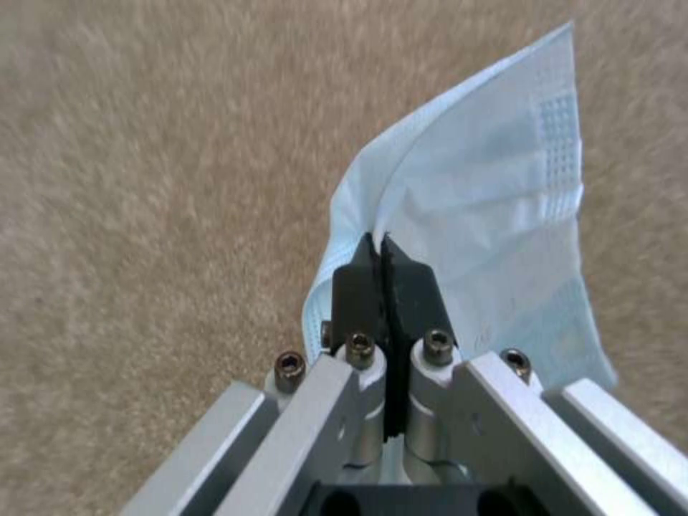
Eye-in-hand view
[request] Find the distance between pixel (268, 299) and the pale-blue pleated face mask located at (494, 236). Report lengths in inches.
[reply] 4.8 inches
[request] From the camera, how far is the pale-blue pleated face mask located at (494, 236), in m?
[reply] 0.178 meters
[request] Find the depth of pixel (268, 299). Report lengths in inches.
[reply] 7.6 inches
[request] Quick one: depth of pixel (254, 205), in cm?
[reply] 21.7 centimeters
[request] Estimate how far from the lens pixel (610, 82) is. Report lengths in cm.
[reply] 22.6 centimeters
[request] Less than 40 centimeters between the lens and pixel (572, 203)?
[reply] yes
